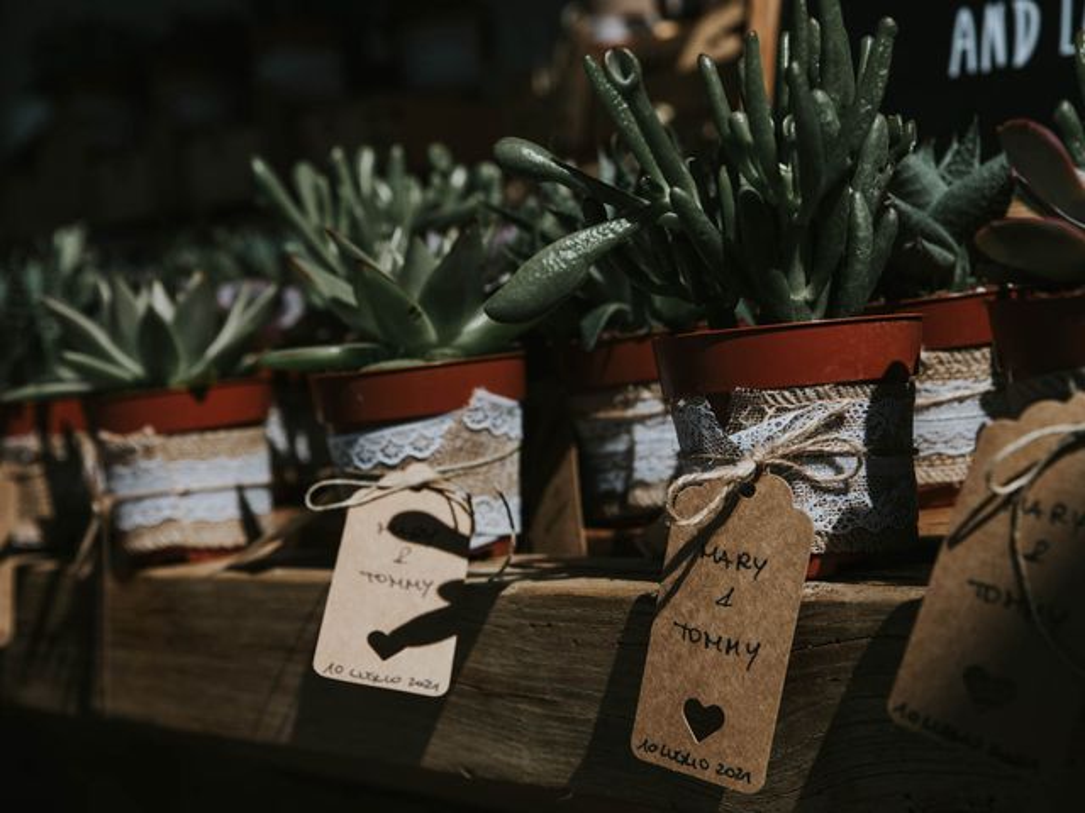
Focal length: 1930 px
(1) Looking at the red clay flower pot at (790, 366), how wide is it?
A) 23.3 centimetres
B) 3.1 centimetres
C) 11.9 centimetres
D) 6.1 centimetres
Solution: D
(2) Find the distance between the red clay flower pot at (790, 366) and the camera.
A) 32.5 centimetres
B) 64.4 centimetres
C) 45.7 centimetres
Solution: C
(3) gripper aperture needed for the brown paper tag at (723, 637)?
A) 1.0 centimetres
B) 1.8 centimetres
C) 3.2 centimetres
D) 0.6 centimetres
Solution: C
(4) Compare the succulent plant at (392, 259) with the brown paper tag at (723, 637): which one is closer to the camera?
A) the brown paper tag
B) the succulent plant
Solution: A
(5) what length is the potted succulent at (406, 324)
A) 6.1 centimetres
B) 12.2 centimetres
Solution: B
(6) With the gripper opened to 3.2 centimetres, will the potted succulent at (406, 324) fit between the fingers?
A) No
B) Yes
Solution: A
